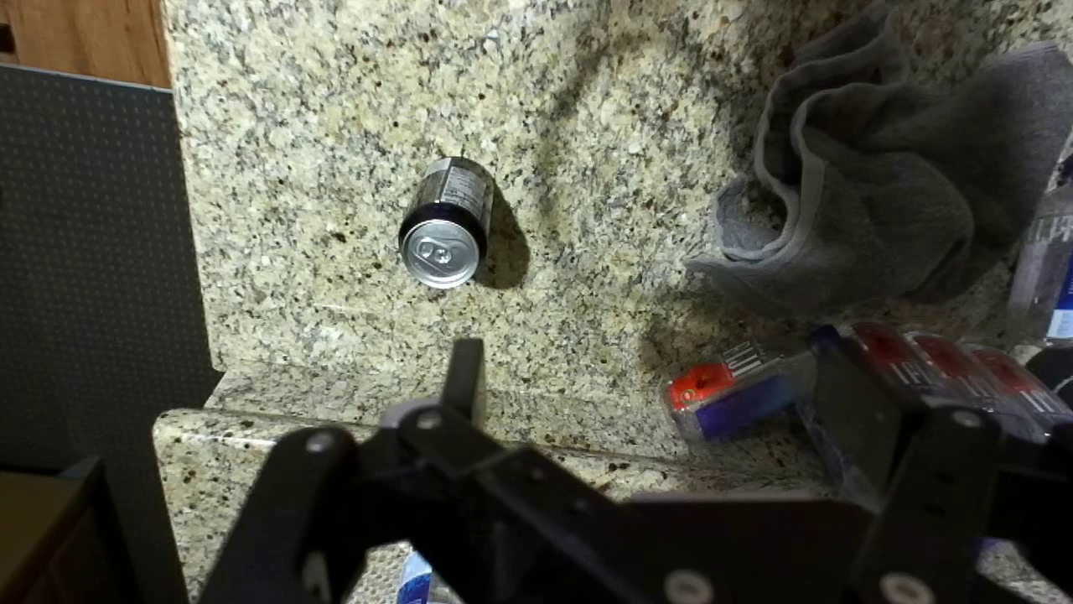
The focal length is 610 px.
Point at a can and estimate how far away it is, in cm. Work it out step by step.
Location: (448, 212)
Endpoints: (410, 204), (487, 241)
Apparent size = sqrt((487 - 410)^2 + (241 - 204)^2) = 85 px
Actual size: about 5.9 cm
Distance = focal length * actual size / apparent size = 610 * 5.9 / 85 = 42.3 cm
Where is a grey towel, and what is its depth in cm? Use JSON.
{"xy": [907, 166], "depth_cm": 47.1}
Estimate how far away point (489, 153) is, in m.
0.518
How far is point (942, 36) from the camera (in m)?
0.475
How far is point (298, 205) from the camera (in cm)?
53.9
